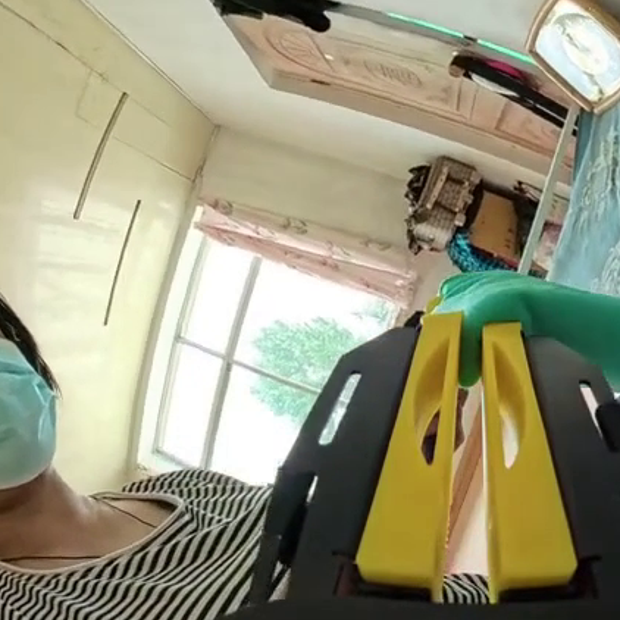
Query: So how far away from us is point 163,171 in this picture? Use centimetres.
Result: 466.4 centimetres
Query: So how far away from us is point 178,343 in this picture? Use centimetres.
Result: 591.3 centimetres
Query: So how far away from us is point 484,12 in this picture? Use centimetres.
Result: 145.7 centimetres
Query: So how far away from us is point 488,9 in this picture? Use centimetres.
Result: 142.3 centimetres
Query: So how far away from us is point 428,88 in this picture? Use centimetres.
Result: 253.9 centimetres
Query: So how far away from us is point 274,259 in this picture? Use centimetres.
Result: 498.6 centimetres
